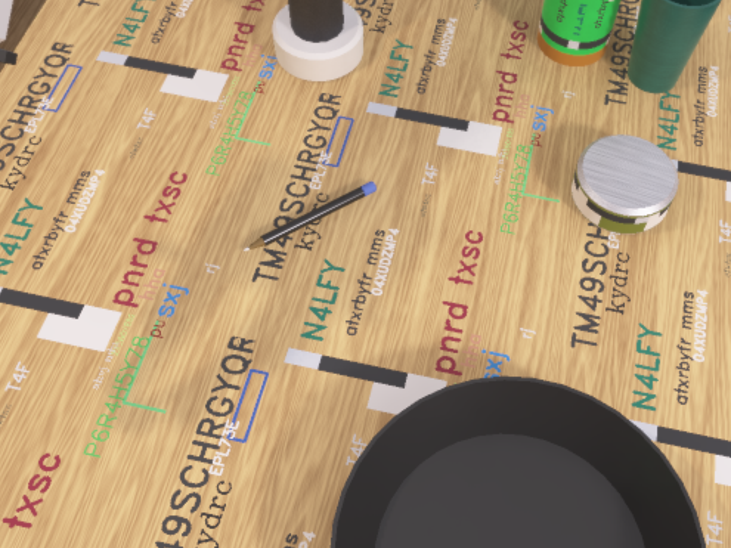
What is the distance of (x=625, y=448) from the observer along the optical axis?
60.8 cm

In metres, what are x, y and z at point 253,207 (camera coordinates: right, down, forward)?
(-0.093, -0.056, 0.756)

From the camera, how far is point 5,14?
464mm

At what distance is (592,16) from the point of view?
78.3cm

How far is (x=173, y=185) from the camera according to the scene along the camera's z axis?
30.26 inches

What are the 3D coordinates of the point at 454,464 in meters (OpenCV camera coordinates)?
(0.063, 0.135, 0.632)

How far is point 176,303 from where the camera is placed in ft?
2.326

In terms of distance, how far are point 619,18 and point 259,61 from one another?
0.356 metres

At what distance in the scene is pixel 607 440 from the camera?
616 millimetres

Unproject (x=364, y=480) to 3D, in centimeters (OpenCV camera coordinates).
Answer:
(-0.1, 13.7, 59.6)

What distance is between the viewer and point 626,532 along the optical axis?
604 mm

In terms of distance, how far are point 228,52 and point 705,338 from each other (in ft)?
1.641

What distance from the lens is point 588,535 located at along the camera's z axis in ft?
1.982

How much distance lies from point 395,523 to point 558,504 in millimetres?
115

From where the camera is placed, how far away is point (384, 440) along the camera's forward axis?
0.605 metres
